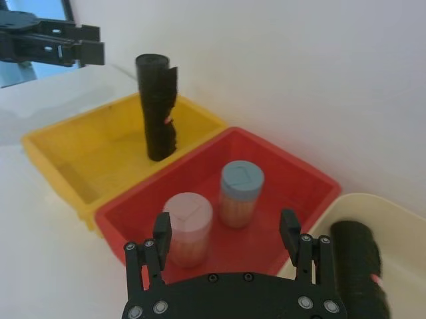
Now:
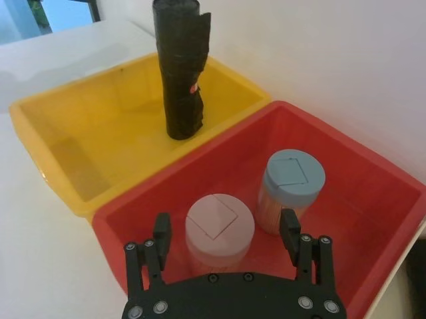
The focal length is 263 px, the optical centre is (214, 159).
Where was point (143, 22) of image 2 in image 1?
[125, 67]
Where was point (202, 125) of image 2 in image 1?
[175, 148]
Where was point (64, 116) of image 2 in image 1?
[64, 145]
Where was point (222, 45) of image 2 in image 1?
[191, 85]
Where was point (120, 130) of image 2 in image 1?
[109, 155]
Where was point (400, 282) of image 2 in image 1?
hidden
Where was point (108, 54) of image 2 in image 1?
[96, 95]
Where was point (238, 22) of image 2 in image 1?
[202, 69]
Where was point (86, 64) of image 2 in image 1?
[78, 103]
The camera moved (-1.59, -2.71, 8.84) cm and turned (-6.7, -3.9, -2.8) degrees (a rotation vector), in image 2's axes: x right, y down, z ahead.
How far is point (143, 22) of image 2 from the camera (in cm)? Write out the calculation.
Same point in image 1: (125, 67)
Lens distortion: small
Corrected for the turn = (125, 67) rotated by (6.7, 3.9, 2.8) degrees = (146, 29)
Parallax in y = 29 - 22 = 7 px, too small to triangulate
Depth by eye ≈ 56.0 cm
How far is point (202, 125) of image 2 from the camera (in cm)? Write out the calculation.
Same point in image 1: (175, 148)
Lens distortion: small
Corrected for the turn = (175, 148) rotated by (6.7, 3.9, 2.8) degrees = (194, 116)
Parallax in y = 116 - 125 = -9 px, too small to triangulate
Depth by eye ≈ 36.4 cm
